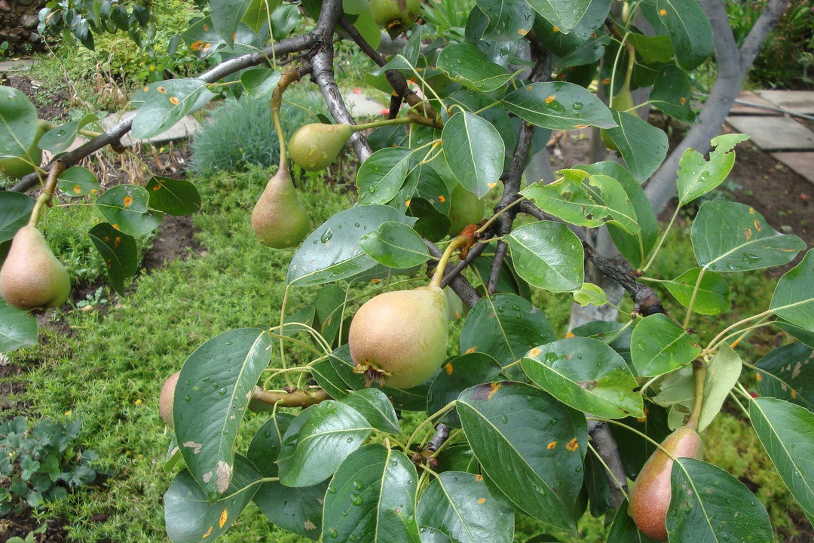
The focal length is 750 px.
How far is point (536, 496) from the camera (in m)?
0.403
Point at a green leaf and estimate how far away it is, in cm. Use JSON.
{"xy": [217, 402], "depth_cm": 42.8}
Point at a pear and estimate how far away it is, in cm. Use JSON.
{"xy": [660, 483], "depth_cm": 42.8}
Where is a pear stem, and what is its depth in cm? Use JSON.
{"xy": [46, 194], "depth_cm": 49.9}
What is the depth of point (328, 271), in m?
0.446
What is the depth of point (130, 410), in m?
1.364
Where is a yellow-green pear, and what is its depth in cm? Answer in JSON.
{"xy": [32, 272], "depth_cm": 48.3}
